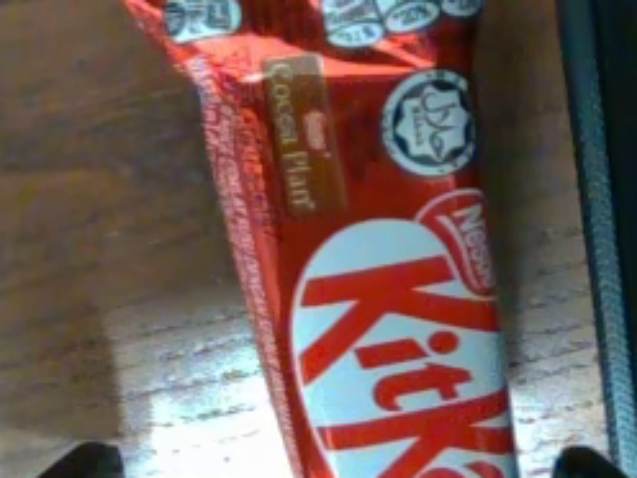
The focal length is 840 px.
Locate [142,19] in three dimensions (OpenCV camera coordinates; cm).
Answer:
(-1.6, -2.1, 7.7)

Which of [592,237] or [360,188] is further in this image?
[592,237]

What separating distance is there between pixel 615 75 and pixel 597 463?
4.4 cm

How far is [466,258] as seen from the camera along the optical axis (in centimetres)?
8.2

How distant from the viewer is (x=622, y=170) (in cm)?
10.1

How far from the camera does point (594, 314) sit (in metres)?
0.11

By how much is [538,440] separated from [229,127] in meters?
0.06

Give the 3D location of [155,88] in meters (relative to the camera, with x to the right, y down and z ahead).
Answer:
(-0.018, -0.017, 0.093)

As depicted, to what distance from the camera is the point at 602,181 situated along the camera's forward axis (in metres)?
0.10

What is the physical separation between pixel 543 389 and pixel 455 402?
0.098 ft

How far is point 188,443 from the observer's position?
10.8 centimetres

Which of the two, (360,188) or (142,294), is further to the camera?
(142,294)

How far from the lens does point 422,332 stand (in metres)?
0.08

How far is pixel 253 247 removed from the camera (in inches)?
3.25

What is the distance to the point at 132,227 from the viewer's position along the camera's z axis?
0.10 m

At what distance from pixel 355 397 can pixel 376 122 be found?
0.091 ft

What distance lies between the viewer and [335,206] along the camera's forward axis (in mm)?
80

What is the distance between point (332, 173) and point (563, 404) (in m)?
0.05

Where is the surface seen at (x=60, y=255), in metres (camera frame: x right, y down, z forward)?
(-0.030, 0.002, 0.098)

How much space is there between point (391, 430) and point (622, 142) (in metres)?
0.04

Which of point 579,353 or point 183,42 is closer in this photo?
point 183,42
